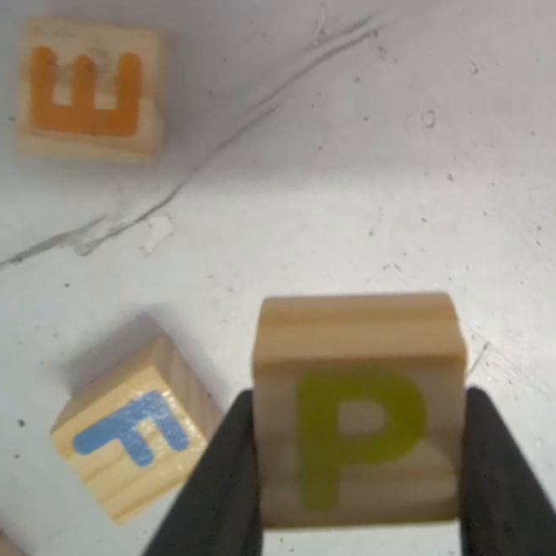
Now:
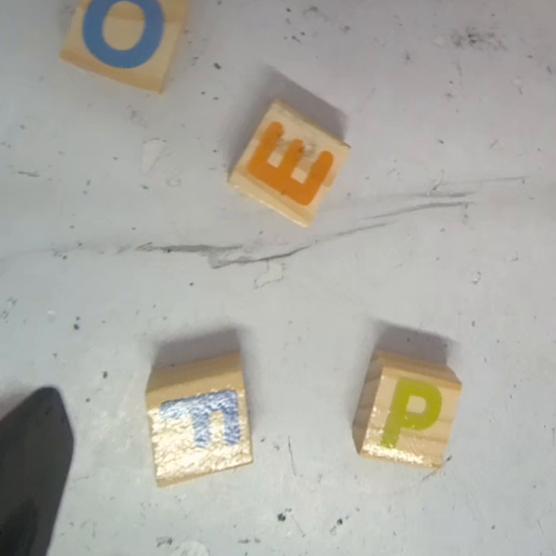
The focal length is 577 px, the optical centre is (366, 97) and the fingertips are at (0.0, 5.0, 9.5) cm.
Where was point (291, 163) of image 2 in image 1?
[87, 91]
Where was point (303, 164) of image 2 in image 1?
[103, 84]
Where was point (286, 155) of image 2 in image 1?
[74, 83]
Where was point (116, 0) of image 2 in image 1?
out of view
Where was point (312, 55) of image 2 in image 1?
out of view
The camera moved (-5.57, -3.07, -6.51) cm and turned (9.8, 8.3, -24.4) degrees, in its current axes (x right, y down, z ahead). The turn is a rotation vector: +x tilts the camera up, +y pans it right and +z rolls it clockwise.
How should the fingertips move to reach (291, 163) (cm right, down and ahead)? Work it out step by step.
Same point in image 1: (87, 91)
Lens distortion: small
Corrected for the turn = (87, 91) rotated by (-9.8, -8.3, 24.4) degrees = (-11, 48)
Disparity in x = -11 - 291 = -302 px
Pixels from centre = -11 - 366 = -377 px
Depth = (focal length * move right - pixels from centre * move ahead) / disparity = (577 * (-5.57) - (-377) * (-6.51)) / (-302) = (-3213.89 - 2454.27) / (-302) = -5668.16 / (-302) = 18.8 cm
Right of the camera = (x - centre x) * depth / focal length = (291 - 366) * 18.8 / 577 = -2.4 cm
Down from the camera = (y - centre y) * depth / focal length = (163 - 97) * 18.8 / 577 = 2.2 cm
From the fingertips = (right, down, depth) - fingertips = (-2.4, 2.2, 18.8) - (0.0, 5.0, 9.5) = (-2.4, -2.8, 9.3) cm
If I closed now, would that point be between the fingertips? no
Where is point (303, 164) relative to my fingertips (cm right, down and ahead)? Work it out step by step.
Same point in image 1: (103, 84)
Lens distortion: small
Corrected for the turn = (103, 84) rotated by (-9.8, -8.3, 24.4) degrees = (9, 49)
Disparity in x = 9 - 303 = -294 px
Pixels from centre = 9 - 366 = -357 px
Depth = (focal length * move right - pixels from centre * move ahead) / disparity = (577 * (-5.57) - (-357) * (-6.51)) / (-294) = (-3213.89 - 2324.07) / (-294) = -5537.96 / (-294) = 18.8 cm
Right of the camera: about -2.0 cm
Down from the camera: about 2.0 cm
From the fingertips = (right, down, depth) - fingertips = (-2.0, 2.0, 18.8) - (0.0, 5.0, 9.5) = (-2.0, -3.0, 9.3) cm
If I closed now, would that point be between the fingertips? no
